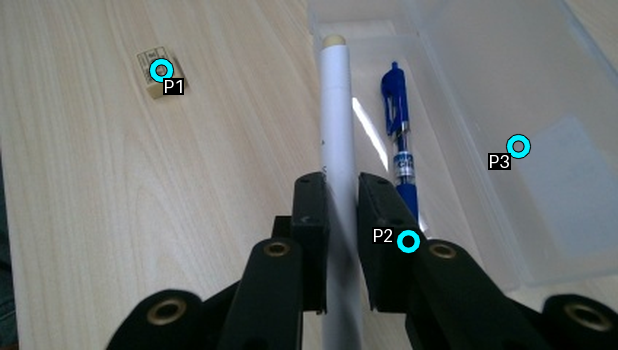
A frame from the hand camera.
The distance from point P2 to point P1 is 196 mm.
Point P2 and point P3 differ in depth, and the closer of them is point P2.
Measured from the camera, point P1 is 202 mm away.
